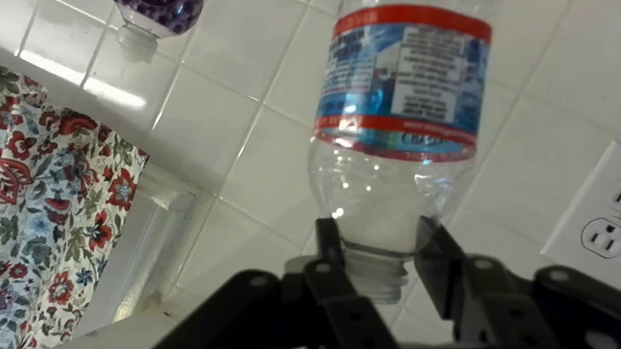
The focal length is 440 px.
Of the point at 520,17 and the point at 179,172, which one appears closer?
the point at 520,17

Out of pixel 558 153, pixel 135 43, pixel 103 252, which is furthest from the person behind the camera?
pixel 103 252

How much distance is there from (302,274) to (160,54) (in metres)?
0.443

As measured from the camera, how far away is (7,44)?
56.3 cm

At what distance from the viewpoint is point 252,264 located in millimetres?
459

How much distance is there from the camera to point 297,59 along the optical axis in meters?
0.457

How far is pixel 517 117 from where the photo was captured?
0.394 metres

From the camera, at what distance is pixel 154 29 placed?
339 mm

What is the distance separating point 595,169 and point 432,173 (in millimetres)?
303

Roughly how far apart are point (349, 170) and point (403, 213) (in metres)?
0.023

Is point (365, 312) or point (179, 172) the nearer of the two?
point (365, 312)

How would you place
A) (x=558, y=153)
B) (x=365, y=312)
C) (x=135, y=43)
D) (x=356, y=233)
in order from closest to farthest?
(x=365, y=312), (x=356, y=233), (x=135, y=43), (x=558, y=153)

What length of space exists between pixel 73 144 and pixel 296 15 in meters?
0.275

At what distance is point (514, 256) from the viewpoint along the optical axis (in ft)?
1.270

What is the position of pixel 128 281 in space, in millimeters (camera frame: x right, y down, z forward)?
(-200, 118, 476)

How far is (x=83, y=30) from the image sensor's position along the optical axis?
1.750ft

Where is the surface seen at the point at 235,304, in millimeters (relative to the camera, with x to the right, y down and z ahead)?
(-18, 32, 105)

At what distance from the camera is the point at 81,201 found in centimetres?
47.2

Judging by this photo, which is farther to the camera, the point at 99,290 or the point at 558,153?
the point at 99,290

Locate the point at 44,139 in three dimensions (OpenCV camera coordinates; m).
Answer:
(-0.275, -0.036, 0.452)

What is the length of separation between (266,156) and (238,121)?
0.050 meters

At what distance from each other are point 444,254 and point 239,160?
35.4cm

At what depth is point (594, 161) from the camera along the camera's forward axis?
0.375 m
